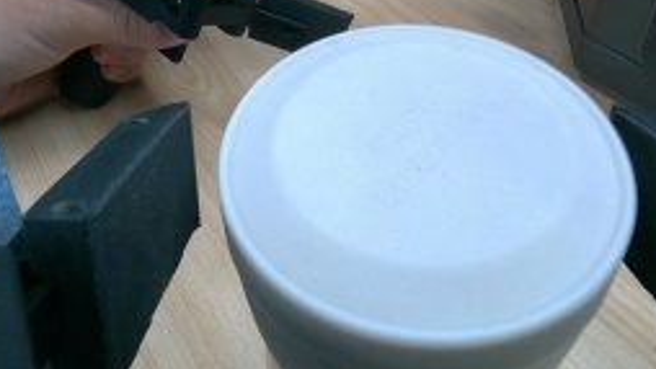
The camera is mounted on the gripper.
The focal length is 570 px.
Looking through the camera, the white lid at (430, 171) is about 5 centimeters away.
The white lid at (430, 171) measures 4 centimeters across.
